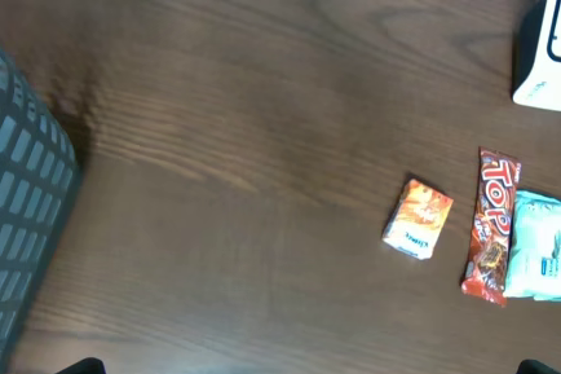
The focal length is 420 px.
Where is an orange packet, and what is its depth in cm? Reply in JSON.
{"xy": [424, 206], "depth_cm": 46.0}
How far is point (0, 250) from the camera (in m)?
0.329
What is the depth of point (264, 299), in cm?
45.6
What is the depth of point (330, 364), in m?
0.452
